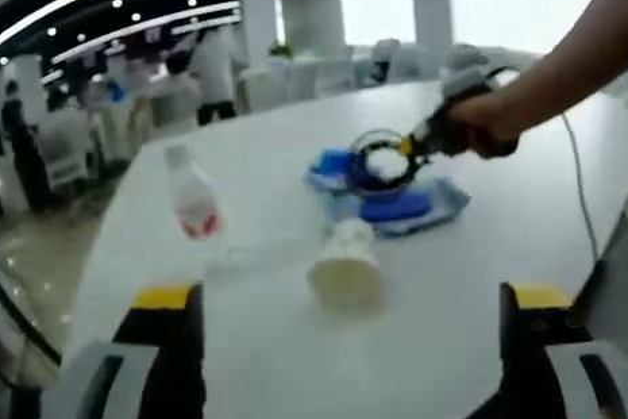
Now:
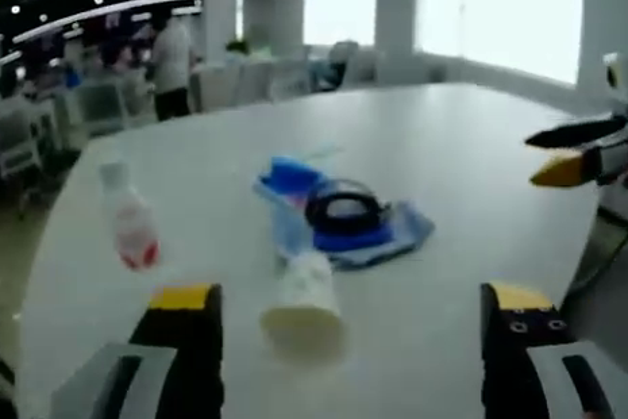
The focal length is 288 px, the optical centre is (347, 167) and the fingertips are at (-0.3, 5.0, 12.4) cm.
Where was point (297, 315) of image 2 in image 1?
[341, 267]
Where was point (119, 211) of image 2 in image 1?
[182, 187]
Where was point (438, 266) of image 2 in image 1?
[471, 237]
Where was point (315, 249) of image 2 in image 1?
[359, 219]
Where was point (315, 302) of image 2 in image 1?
[357, 255]
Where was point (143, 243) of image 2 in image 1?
[203, 214]
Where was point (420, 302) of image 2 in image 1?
[454, 266]
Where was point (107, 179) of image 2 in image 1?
[171, 160]
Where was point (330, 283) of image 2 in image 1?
[371, 242]
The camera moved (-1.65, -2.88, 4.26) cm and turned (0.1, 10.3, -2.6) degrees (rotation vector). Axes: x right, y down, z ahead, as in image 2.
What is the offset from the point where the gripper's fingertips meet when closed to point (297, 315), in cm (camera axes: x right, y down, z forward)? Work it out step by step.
In image 1: (341, 267)
Lens distortion: too large to triangulate
Depth ≈ 21.9 cm
Right of the camera ≈ -4.2 cm
Down from the camera ≈ 12.6 cm
Offset = (right, down, depth) − fingertips = (-4.2, 12.6, 21.9) − (-0.3, 5.0, 12.4) = (-3.9, 7.6, 9.5) cm
Between the fingers? no
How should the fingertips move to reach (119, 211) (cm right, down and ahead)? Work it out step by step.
In image 1: (182, 187)
Lens distortion: too large to triangulate
Depth ≈ 20.8 cm
Right of the camera ≈ -21.8 cm
Down from the camera ≈ 4.2 cm
Offset = (right, down, depth) − fingertips = (-21.8, 4.2, 20.8) − (-0.3, 5.0, 12.4) = (-21.5, -0.8, 8.4) cm
Between the fingers? no
